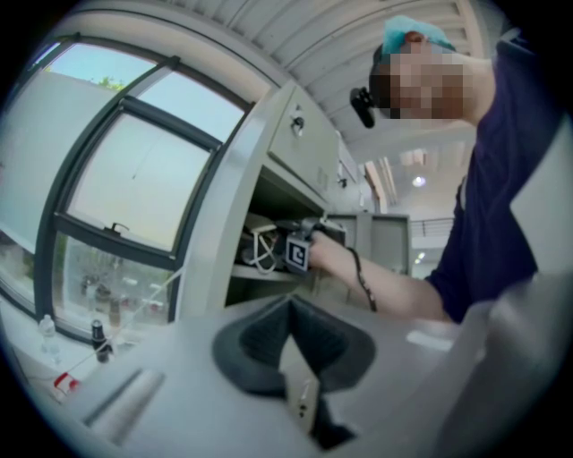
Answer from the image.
The surface at <377, 256> is how far from the camera?
Answer:
About 319 millimetres.
distance camera the surface at <187, 127>
Answer:
About 656 millimetres.
From this vantage point, how far off is the surface at <255, 177>?
Answer:
About 244 millimetres.
please estimate depth for the surface at <324, 136>
Answer:
About 457 millimetres.
